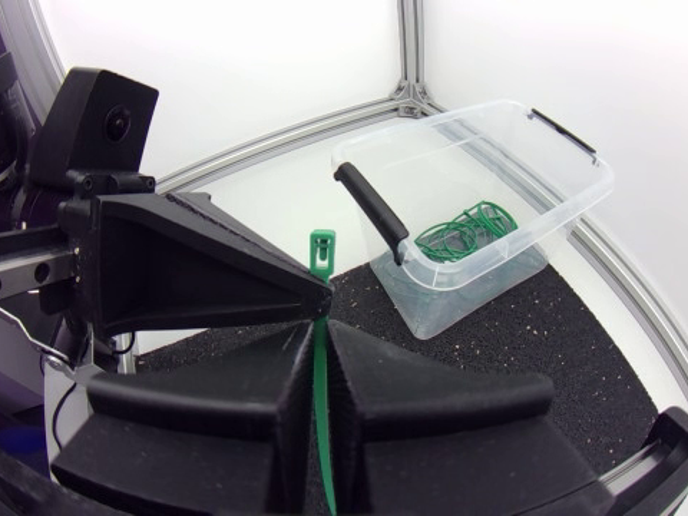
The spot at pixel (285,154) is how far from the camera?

The depth is 66 cm.

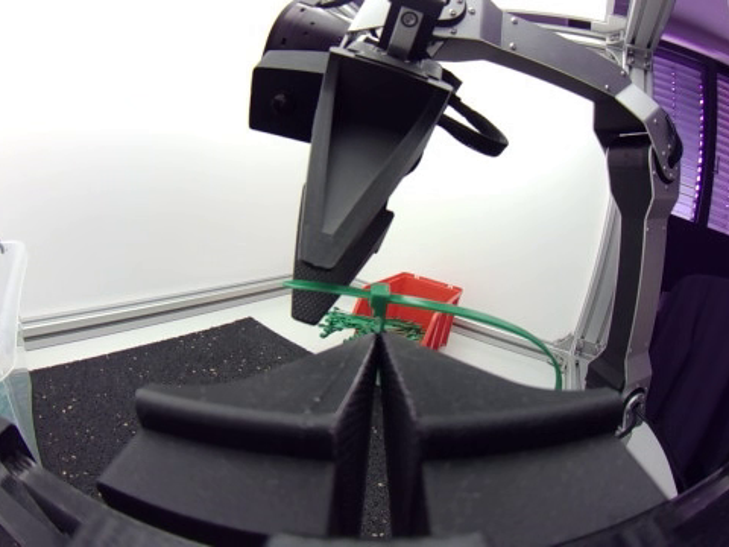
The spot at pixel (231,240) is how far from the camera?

The depth is 72 cm.

